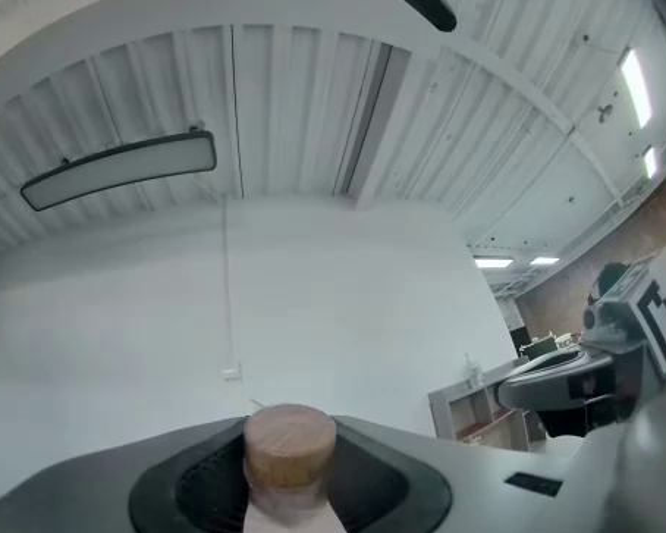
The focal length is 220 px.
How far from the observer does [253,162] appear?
56.10 inches

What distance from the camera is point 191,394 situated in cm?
77.1

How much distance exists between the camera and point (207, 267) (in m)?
1.19

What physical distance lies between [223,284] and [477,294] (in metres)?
1.84

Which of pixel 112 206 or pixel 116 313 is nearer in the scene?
pixel 116 313

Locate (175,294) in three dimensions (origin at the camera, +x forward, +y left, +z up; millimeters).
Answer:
(1034, 875, -132)

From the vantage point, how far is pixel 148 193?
49.80 inches

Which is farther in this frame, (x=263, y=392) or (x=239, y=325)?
(x=239, y=325)

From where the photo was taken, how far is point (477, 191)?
232.6 centimetres

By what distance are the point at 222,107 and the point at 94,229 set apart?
1.33m

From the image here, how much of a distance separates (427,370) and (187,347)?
1325 millimetres

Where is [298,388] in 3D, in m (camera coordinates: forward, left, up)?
(0.934, 0.149, -0.574)

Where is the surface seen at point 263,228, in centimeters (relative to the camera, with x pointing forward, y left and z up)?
(146.8, 46.6, 27.0)

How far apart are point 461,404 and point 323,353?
945 mm

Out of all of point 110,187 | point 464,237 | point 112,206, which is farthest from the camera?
point 464,237

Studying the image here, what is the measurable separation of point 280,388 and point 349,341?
0.44m

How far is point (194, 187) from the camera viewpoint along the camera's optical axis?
1.40m

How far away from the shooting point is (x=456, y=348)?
1314 mm

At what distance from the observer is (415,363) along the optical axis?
117.6cm

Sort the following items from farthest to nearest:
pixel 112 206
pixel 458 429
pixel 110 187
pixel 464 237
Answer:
pixel 464 237
pixel 112 206
pixel 458 429
pixel 110 187

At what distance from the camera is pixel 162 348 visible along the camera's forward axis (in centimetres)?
84.6

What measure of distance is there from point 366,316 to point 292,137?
4.018 ft
